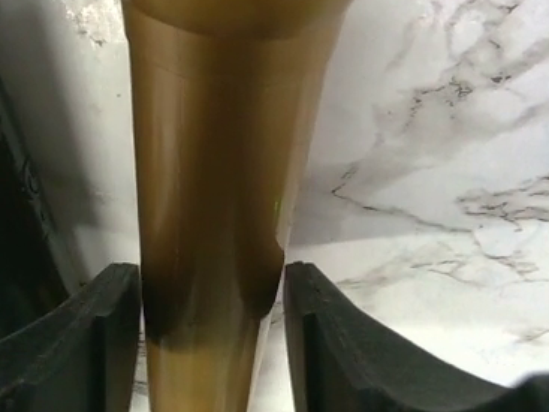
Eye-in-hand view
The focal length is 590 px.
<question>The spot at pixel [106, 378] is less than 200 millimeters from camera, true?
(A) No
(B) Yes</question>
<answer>B</answer>
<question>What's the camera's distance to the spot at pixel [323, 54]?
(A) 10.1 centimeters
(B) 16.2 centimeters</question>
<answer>A</answer>
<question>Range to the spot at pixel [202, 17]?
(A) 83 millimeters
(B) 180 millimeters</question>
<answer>A</answer>
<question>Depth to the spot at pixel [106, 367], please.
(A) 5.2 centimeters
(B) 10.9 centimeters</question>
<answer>B</answer>
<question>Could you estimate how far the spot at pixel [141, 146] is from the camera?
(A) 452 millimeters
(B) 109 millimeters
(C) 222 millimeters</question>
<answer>B</answer>
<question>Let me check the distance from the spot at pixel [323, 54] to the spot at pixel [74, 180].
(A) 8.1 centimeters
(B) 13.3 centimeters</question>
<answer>A</answer>
